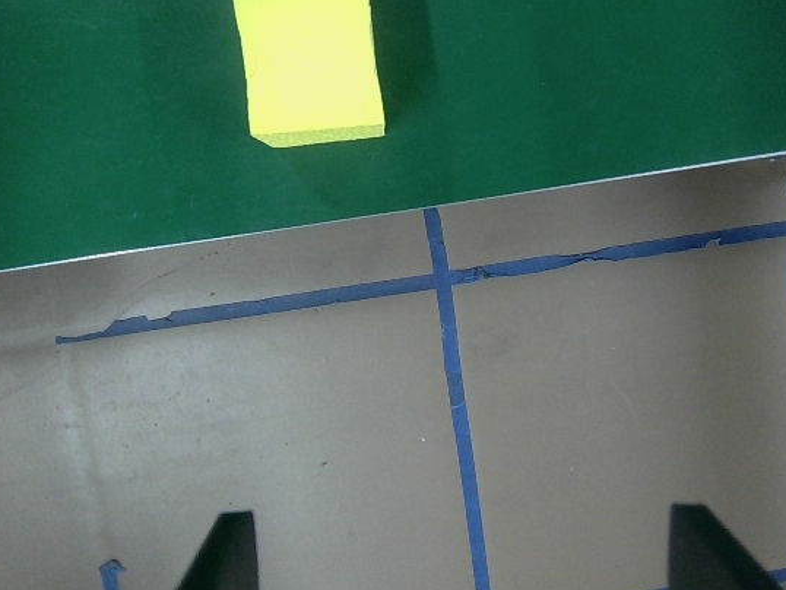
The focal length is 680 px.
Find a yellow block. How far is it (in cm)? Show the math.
Location: (308, 51)
Endpoints: (246, 72), (374, 56)
Span in the image = √((374 − 246)² + (72 − 56)²) = 129 px
Actual span ≈ 6.0 cm
Depth = focal length × actual span ÷ span in the image = 680 × 6.0 ÷ 129 = 31.6 cm
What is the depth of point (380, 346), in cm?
44.5
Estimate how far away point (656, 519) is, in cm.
46.7
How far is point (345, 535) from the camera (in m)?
0.460
